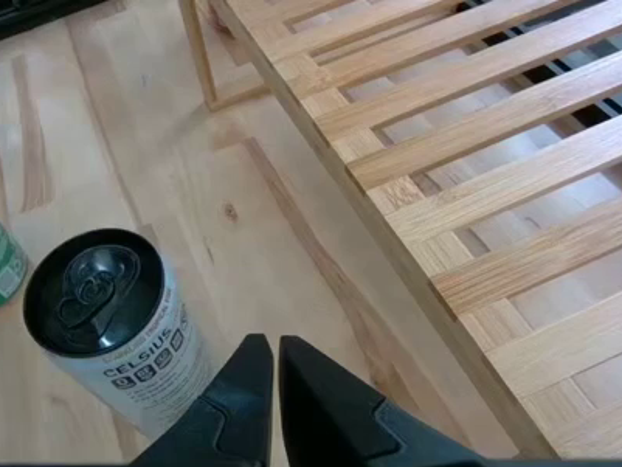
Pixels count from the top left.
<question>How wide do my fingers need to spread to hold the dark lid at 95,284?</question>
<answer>About 5.4 cm across.</answer>
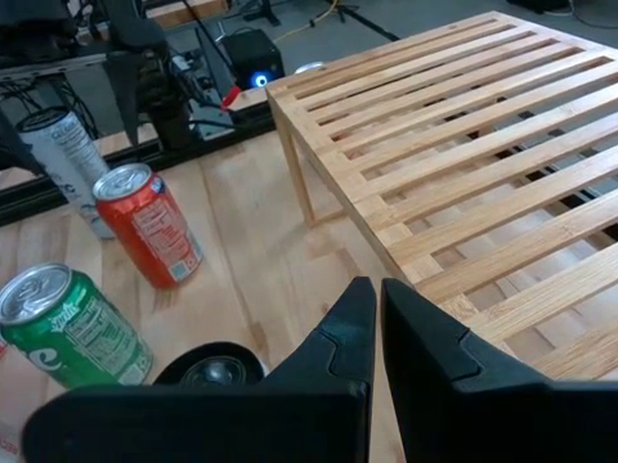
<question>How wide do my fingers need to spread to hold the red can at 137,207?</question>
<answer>About 6.2 cm across.</answer>
